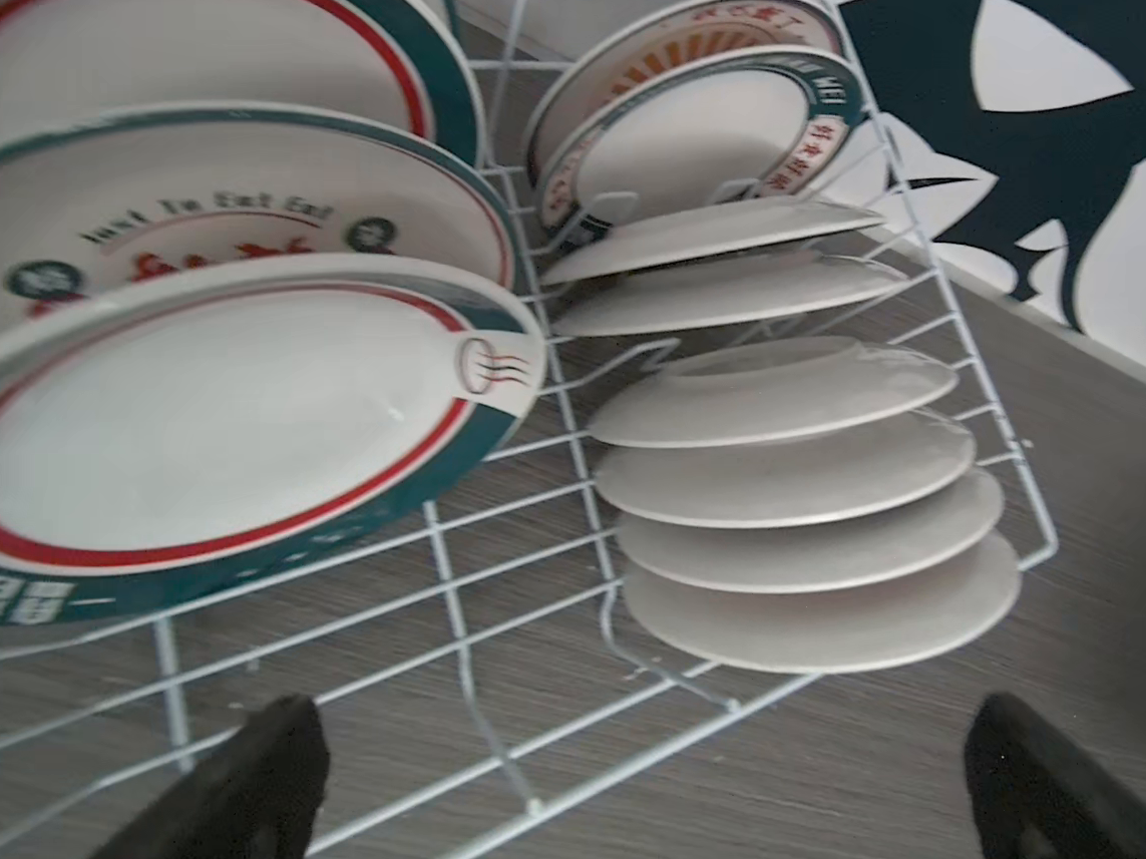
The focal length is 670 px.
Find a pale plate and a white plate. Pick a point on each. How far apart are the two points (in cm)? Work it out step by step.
Pale plate: at (187, 434), depth: about 22.9 cm
White plate: at (896, 621), depth: about 23.9 cm
Difference across the image: about 25.4 cm
Depth difference = 23.9 - 22.9 = 1.0 cm
Straight-line distance = sqrt(difference across the image^2 + depth difference^2) = sqrt(25.4^2 + 1.0^2) = 25.4 cm
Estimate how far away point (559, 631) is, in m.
0.348
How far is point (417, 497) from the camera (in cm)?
31.3
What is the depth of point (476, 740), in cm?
32.0
